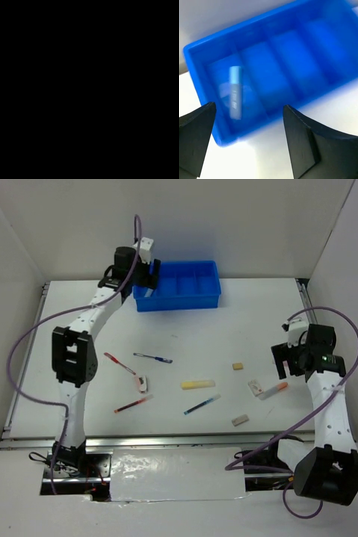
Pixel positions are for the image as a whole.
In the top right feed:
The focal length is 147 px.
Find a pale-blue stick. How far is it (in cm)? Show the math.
Pixel: (234, 91)
Endpoints: (235, 65), (236, 119)
Apparent size = √((236 − 235)² + (119 − 65)²) = 54 px
Real size ≈ 12.3 cm
Distance = focal length × real size ÷ apparent size = 147 × 12.3 ÷ 54 = 33.5 cm
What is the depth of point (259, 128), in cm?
24.0
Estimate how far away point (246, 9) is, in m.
0.291
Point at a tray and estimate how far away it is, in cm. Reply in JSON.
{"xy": [243, 29], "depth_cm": 30.0}
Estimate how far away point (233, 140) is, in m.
0.234
